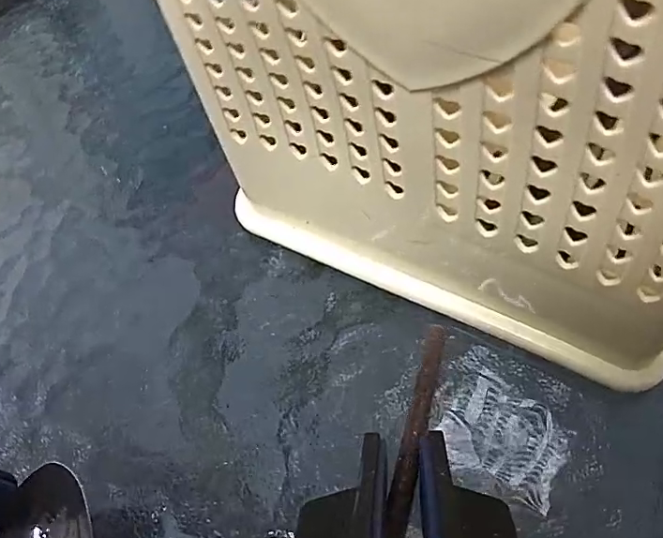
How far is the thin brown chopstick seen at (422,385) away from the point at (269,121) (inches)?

2.9 in

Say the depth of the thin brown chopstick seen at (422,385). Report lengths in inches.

5.5 in

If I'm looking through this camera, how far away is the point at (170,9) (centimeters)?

11.4 cm

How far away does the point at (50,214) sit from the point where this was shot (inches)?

7.8 in

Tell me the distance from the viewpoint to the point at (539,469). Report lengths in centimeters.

12.3 cm

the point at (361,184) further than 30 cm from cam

no

